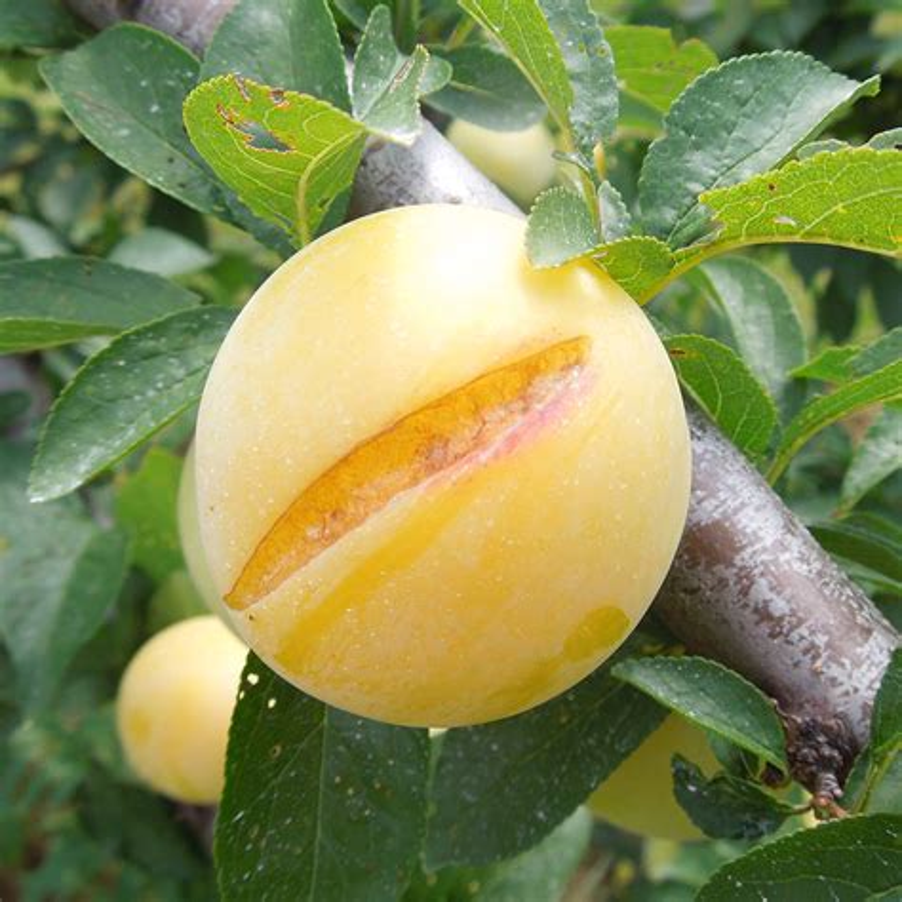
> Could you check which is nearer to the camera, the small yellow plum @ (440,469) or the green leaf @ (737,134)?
the small yellow plum
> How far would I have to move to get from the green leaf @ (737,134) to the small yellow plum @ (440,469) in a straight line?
~5.3 centimetres
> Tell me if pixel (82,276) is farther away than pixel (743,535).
yes
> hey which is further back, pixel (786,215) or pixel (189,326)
pixel (189,326)
